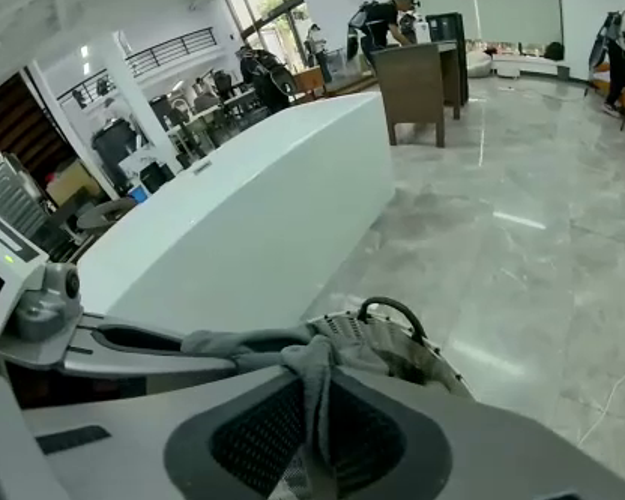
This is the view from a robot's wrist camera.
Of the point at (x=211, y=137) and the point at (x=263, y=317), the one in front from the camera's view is the point at (x=263, y=317).
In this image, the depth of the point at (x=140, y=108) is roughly 87.8 in.
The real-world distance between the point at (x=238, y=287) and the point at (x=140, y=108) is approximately 125.6 in.
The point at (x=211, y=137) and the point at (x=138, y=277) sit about 140.9 in from each other.
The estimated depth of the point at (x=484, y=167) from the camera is 46.0 in.
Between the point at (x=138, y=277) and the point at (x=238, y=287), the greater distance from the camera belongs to the point at (x=238, y=287).
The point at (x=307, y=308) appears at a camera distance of 35.0 in.
